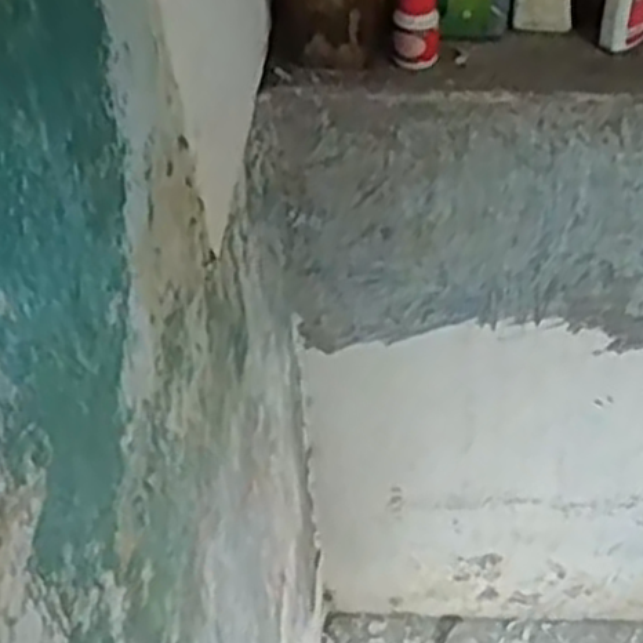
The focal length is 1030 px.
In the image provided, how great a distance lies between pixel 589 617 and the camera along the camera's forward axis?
4.949 ft

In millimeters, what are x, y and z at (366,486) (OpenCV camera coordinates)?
(60, 217, 1336)

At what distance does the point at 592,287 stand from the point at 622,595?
622 millimetres

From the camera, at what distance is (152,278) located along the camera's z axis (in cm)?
62.4

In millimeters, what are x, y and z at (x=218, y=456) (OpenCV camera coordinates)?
(-79, 106, 808)

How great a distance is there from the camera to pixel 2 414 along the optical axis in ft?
1.356

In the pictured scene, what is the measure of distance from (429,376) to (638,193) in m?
0.328

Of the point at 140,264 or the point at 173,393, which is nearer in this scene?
the point at 140,264

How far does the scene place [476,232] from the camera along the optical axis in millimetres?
1035

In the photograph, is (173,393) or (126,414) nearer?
(126,414)

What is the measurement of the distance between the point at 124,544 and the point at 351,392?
66.4 cm

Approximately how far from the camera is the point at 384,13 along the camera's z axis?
939 mm

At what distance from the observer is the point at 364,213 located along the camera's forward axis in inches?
40.63

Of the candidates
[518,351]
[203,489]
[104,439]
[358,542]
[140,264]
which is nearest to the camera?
[104,439]

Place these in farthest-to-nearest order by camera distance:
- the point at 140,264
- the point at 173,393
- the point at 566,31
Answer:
the point at 566,31
the point at 173,393
the point at 140,264

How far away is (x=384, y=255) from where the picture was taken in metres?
1.067

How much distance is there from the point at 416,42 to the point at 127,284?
48.3 centimetres

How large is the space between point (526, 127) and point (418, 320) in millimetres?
262

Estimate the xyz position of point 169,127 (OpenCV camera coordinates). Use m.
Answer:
(-0.093, -0.119, 0.659)

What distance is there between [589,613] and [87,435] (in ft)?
3.882

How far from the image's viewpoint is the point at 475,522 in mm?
1380

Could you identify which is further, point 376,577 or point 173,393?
point 376,577

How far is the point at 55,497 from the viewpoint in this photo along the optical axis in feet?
1.541
